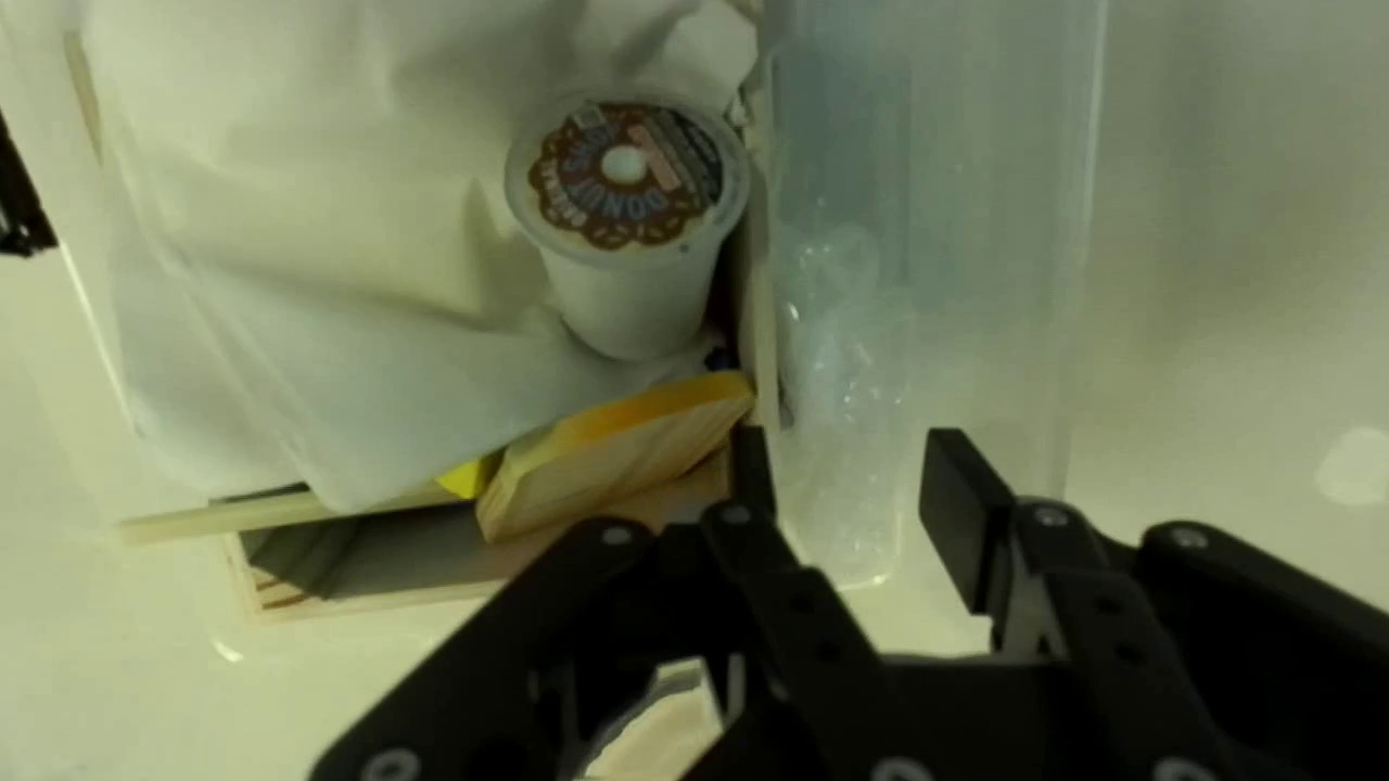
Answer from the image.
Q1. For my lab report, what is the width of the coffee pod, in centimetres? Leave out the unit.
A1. 4.5

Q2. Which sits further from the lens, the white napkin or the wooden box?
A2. wooden box

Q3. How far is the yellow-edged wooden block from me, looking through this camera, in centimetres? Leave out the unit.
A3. 17.0

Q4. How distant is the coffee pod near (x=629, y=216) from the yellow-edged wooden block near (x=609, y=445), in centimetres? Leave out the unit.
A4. 4.8

